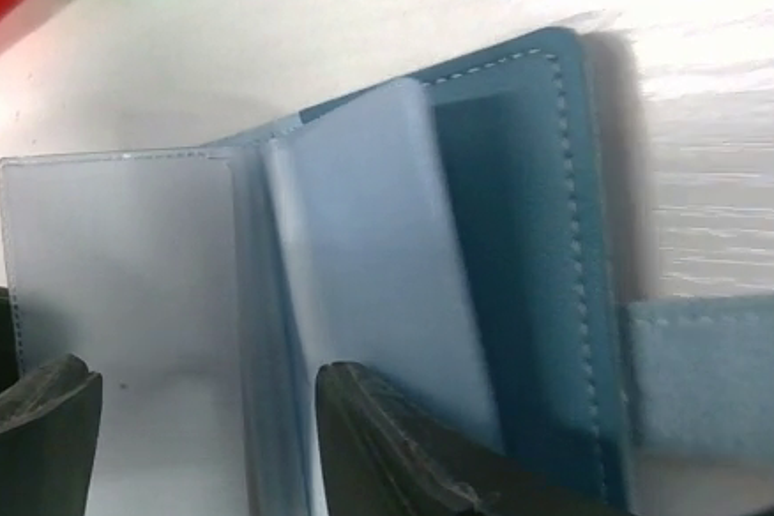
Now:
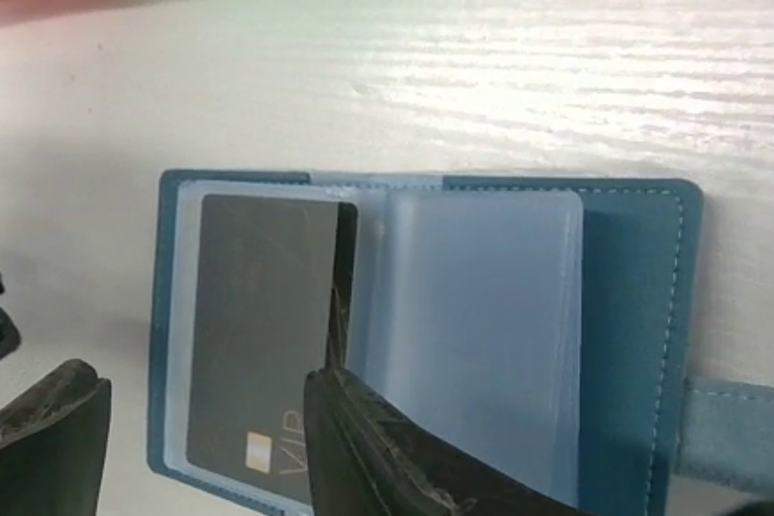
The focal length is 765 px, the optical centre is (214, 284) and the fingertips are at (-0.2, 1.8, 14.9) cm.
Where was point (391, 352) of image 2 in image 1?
[304, 345]
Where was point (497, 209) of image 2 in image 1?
[348, 132]
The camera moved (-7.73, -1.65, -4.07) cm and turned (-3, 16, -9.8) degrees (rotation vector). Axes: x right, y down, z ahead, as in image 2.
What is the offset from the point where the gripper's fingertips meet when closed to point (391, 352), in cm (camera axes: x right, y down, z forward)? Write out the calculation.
In image 1: (304, 345)
Lens distortion: small
Without the rotation = (304, 345) rotated by (3, -16, 9.8) degrees = (82, 301)
Parallax in x = 82 − 391 = -309 px
Pixels from centre = 82 − 214 = -132 px
Depth = (focal length × move right − pixels from centre × move ahead) ÷ parallax = (765 × (-7.73) − (-132) × (-4.07)) ÷ (-309) = (-5913.45 − 537.24) ÷ (-309) = -6450.69 ÷ (-309) = 20.9 cm
Right of the camera = (x − centre x) × depth ÷ focal length = (391 − 214) × 20.9 ÷ 765 = 4.8 cm
Down from the camera = (y − centre y) × depth ÷ focal length = (352 − 284) × 20.9 ÷ 765 = 1.9 cm
From the fingertips = (right, down, depth) − fingertips = (4.8, 1.9, 20.9) − (-0.2, 1.8, 14.9) = (5.0, 0.1, 6.0) cm
Is that point where the fingertips would close? no
